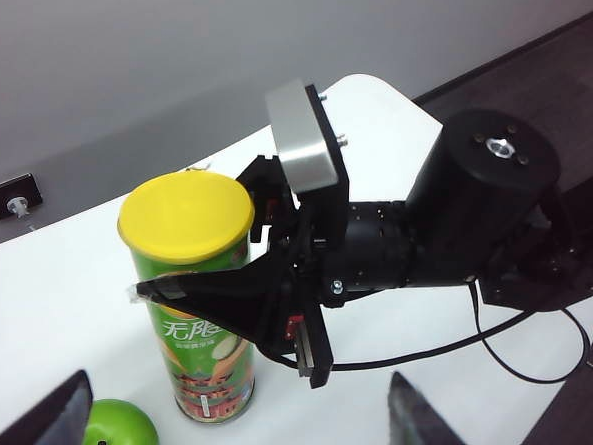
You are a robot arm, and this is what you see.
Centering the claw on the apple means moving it 104 mm left and 199 mm down.
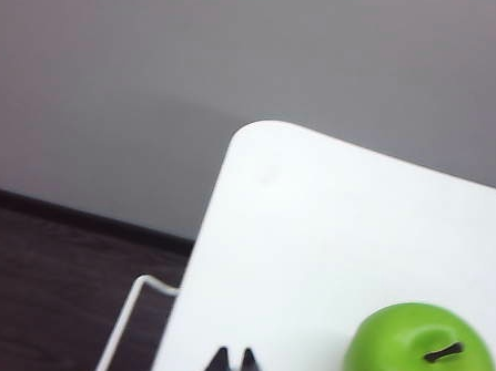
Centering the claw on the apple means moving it 74 mm right and 122 mm down.
